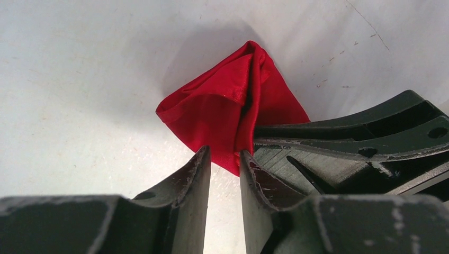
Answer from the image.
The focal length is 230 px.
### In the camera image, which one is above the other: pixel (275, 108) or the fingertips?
pixel (275, 108)

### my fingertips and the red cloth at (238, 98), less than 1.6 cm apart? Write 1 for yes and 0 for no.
0

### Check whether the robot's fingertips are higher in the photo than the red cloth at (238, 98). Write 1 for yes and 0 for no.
0

